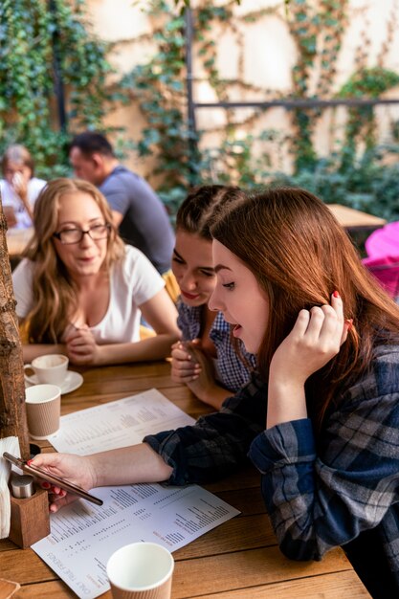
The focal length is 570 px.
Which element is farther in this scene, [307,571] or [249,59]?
[249,59]

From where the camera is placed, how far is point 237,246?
1.02 meters

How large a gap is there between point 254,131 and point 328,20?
1.36 meters

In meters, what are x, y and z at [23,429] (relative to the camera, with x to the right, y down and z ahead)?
(-0.32, 0.23, 1.04)

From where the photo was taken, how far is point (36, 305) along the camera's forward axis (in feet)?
6.37

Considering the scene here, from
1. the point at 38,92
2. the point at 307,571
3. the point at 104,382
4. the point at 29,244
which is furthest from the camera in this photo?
the point at 38,92

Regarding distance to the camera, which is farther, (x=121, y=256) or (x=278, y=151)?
(x=278, y=151)

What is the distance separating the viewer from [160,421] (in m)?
1.43

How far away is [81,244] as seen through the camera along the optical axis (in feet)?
6.18

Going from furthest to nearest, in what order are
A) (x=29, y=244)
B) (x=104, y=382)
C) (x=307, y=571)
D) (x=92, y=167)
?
(x=92, y=167)
(x=29, y=244)
(x=104, y=382)
(x=307, y=571)

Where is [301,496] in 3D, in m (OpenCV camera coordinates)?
(0.17, 0.32, 0.93)

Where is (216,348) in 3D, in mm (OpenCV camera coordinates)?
(49, 142, 1648)

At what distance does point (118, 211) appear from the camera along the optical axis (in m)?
3.51

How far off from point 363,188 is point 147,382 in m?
5.15

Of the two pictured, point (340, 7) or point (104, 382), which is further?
point (340, 7)

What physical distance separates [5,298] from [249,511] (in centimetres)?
58

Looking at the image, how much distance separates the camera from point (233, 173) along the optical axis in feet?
20.1

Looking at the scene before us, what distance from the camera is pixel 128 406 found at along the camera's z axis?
4.97ft

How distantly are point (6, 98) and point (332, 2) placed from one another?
3452mm

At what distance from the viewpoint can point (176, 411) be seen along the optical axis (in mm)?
1476

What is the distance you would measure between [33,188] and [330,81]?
3.54m

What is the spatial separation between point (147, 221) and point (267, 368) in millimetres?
2563

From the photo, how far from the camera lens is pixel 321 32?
6.03 meters
